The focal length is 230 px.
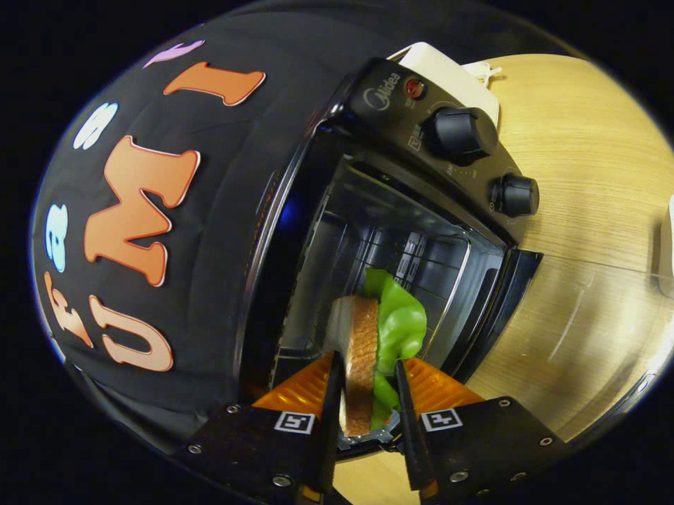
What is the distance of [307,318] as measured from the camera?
0.976 ft

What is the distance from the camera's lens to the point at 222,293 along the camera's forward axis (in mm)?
501

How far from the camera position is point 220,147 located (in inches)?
16.39

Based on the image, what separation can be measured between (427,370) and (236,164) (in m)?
0.527

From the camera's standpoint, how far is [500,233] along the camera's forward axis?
0.131 m

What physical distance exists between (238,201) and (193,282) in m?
0.240

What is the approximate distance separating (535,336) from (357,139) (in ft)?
0.660

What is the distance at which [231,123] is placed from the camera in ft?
1.334

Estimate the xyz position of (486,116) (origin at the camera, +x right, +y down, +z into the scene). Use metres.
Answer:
(0.070, -0.079, 0.074)

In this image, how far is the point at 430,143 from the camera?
0.085 metres

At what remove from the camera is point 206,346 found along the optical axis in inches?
20.28

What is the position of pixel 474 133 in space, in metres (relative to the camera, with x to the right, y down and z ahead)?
(0.056, -0.059, 0.071)

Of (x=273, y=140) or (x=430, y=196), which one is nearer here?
(x=430, y=196)

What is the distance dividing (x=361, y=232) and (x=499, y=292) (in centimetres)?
19.4

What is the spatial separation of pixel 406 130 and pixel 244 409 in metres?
0.144

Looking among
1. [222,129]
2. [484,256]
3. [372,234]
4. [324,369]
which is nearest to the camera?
[324,369]

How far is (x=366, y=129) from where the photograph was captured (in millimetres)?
75

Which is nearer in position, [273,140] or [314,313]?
[314,313]

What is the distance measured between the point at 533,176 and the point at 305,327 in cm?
34.5

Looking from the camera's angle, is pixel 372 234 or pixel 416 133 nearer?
pixel 416 133

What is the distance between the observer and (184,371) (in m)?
0.505

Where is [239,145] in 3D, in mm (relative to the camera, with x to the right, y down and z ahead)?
(-226, -275, 431)

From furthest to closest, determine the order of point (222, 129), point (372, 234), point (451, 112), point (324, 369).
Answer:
point (222, 129), point (372, 234), point (324, 369), point (451, 112)
